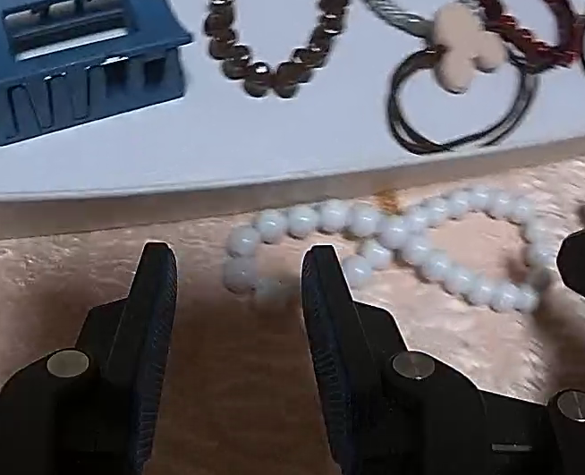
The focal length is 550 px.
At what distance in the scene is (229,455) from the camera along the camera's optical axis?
0.133 m

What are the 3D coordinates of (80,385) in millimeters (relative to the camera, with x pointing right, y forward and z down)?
(-30, 75, 23)

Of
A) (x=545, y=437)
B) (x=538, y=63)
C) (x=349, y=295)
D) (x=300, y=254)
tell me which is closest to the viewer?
(x=545, y=437)

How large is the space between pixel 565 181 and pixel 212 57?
143 mm

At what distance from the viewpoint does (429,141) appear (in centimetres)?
18.4

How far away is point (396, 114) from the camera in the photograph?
0.606 feet

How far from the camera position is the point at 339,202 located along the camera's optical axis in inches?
6.45

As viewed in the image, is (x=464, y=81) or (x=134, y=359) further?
(x=464, y=81)

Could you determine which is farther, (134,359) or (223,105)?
(223,105)

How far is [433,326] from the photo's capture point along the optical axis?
162 millimetres

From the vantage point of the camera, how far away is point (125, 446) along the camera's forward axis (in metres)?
0.068

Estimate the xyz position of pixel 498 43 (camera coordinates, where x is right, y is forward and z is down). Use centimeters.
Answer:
(8.6, 20.4, -7.5)

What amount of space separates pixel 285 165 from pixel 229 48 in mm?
44

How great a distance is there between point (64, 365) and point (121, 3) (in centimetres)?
12.5

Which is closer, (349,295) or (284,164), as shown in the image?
(349,295)

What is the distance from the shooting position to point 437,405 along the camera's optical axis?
7.4 centimetres

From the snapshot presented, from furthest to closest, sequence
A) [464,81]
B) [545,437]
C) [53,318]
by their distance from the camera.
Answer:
[464,81]
[53,318]
[545,437]

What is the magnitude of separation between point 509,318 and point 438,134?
69mm

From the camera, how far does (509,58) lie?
0.702ft

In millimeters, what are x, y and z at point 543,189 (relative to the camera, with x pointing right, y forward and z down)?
(95, 193, -15)

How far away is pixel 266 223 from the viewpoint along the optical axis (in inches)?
6.27

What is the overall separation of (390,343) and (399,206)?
90mm

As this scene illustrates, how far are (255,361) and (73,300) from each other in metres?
0.050
